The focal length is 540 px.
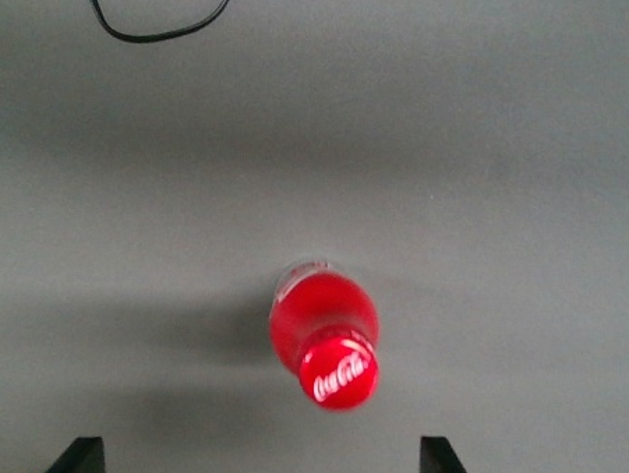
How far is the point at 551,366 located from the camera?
370 millimetres

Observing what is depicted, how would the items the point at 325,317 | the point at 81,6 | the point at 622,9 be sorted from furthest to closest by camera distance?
the point at 622,9 > the point at 81,6 > the point at 325,317

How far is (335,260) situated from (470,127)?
0.125 meters

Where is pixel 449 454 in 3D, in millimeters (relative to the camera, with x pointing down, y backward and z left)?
(51, -124, -31)

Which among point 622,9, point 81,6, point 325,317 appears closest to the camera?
point 325,317

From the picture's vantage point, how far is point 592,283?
370mm

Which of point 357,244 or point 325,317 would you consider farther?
point 357,244

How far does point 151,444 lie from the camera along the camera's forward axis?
1.152 feet

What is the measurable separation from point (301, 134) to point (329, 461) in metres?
0.221

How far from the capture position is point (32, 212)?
343 mm

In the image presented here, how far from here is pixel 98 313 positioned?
1.139 feet

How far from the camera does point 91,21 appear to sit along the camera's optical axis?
34.4 cm

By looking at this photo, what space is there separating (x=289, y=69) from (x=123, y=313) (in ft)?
0.636

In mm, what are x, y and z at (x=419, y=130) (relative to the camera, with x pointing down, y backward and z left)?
(-69, -360, -68)

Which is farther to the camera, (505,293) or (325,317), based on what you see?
(505,293)

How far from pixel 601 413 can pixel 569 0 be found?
0.279 meters

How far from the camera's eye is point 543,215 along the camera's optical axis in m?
0.367

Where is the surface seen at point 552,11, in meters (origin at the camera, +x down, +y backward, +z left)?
(-0.147, -0.365, -0.156)

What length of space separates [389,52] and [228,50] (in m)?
0.105

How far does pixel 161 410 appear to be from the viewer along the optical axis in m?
0.351

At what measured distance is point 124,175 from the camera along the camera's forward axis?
347 millimetres

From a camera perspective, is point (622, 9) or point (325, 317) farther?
point (622, 9)

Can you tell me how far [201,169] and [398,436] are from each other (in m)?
0.223
